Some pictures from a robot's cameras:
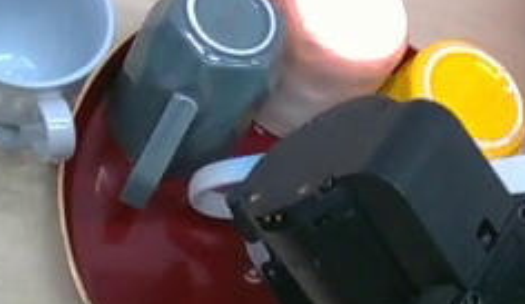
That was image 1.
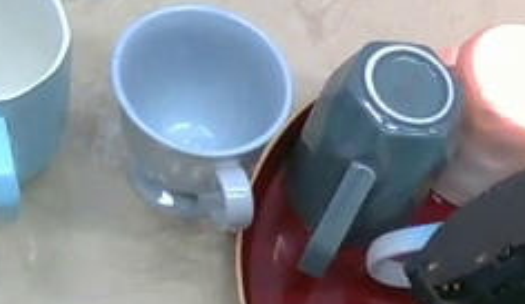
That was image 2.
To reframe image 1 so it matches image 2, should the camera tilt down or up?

Up.

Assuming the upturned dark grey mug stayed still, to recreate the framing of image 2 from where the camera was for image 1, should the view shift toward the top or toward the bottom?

Toward the top.

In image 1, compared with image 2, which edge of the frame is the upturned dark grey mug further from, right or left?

Right.

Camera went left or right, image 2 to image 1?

Right.

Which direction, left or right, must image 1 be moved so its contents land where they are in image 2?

Right.

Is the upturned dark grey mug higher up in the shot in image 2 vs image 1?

No.

